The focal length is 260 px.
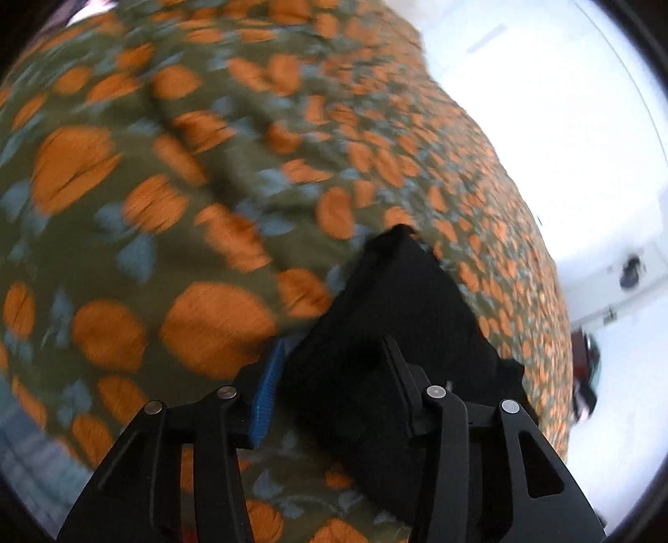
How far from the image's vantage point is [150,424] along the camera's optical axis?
0.051 m

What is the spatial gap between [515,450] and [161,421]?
100mm

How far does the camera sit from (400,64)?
0.613 metres

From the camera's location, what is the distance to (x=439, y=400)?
0.223 feet

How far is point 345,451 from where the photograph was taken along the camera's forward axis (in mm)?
121

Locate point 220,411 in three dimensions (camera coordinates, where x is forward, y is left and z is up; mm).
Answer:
(63, 32, -39)

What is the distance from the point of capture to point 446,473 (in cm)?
4.1

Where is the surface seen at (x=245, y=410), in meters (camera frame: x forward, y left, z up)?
(0.067, 0.025, -0.041)

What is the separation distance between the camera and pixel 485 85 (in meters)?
1.340

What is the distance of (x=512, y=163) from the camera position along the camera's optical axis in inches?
64.05

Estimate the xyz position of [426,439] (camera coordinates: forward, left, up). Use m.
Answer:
(0.060, -0.028, -0.048)

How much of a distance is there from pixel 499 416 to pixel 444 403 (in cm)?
2.1

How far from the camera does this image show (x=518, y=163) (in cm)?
159.5

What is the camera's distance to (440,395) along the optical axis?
7.0 centimetres
